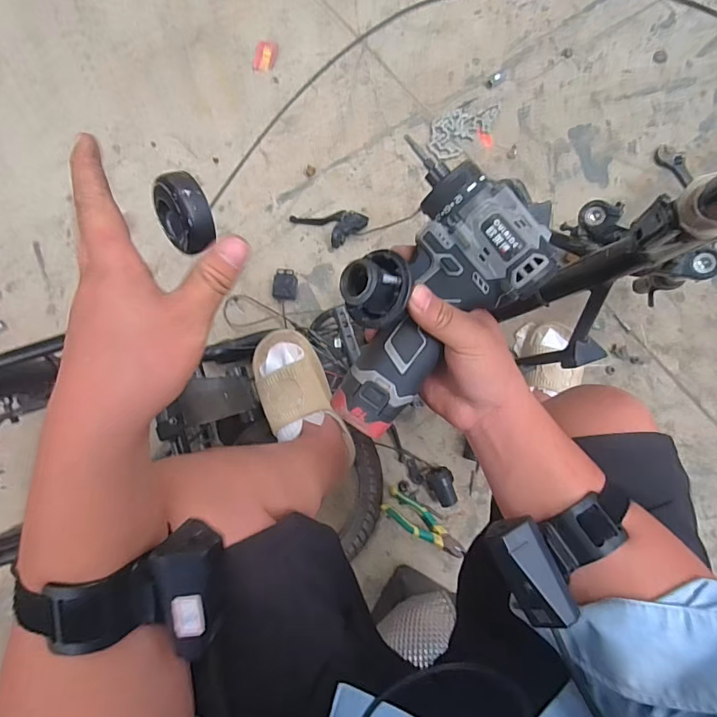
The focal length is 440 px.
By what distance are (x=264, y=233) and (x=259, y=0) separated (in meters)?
0.572

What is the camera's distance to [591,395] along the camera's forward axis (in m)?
0.407

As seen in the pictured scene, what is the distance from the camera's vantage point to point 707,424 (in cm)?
86.4

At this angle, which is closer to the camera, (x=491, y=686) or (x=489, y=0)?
(x=491, y=686)

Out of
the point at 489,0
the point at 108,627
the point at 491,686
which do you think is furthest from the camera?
the point at 489,0

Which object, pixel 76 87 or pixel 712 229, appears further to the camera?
pixel 76 87

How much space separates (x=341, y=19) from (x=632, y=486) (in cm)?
114.3

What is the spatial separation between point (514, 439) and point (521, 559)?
0.268 feet

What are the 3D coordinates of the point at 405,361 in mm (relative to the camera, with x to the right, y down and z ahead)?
(35, 2, 328)

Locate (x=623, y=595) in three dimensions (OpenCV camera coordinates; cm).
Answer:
(17.3, 15.5, 29.0)

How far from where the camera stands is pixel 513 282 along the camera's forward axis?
1.028 feet

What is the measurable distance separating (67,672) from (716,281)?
1131 millimetres

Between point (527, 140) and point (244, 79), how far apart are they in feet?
2.150

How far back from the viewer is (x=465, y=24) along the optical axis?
0.994 m

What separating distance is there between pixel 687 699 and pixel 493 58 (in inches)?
44.48

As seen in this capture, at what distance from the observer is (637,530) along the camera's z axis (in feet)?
1.002

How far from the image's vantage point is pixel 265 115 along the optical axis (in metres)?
1.010

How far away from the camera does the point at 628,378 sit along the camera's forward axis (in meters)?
0.886

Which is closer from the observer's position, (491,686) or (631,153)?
(491,686)

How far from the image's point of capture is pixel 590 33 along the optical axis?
0.967m

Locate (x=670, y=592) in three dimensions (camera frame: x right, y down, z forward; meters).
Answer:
(0.197, 0.148, 0.281)

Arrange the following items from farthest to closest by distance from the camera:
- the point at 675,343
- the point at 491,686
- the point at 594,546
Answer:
the point at 675,343 → the point at 491,686 → the point at 594,546

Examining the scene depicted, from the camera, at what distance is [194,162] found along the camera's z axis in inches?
39.63
